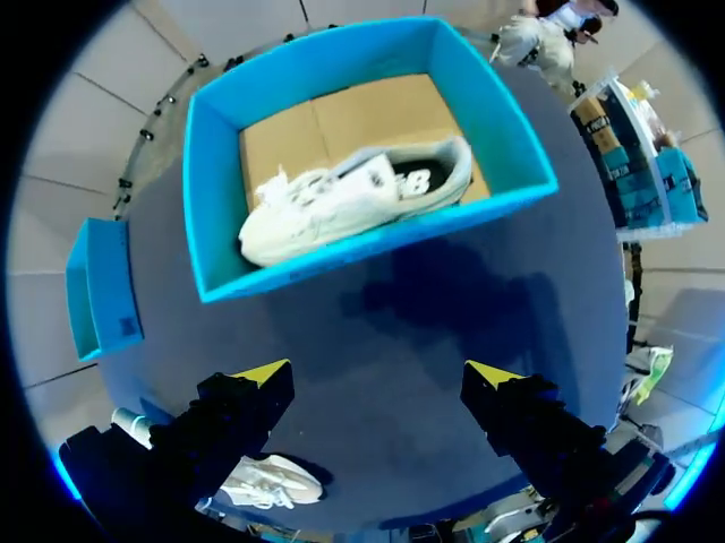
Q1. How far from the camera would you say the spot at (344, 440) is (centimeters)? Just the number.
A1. 32.9

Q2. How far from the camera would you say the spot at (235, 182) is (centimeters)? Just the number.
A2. 29.2

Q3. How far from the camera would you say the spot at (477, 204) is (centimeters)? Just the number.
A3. 17.8

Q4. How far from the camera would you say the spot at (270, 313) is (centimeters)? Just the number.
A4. 32.5

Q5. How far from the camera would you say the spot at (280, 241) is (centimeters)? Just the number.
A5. 24.8

